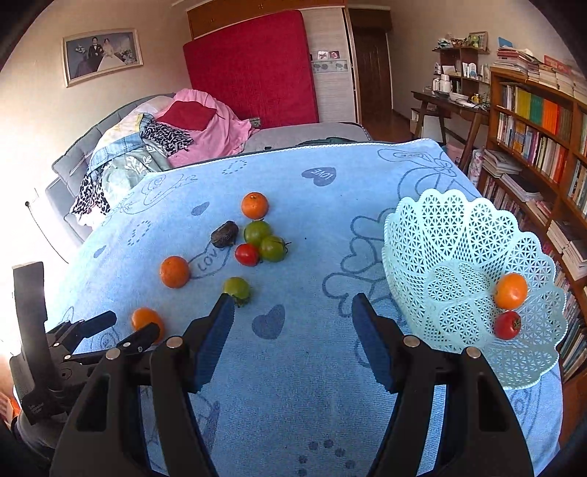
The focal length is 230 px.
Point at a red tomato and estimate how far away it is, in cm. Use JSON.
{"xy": [245, 254], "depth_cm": 24.9}
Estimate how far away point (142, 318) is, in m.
0.188
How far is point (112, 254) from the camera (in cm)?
31.8
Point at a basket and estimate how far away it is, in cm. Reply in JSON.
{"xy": [447, 250], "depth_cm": 21.0}
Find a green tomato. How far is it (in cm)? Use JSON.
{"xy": [257, 229], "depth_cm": 26.5}
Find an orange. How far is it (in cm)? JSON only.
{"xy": [174, 272], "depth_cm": 23.7}
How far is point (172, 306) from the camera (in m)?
0.231
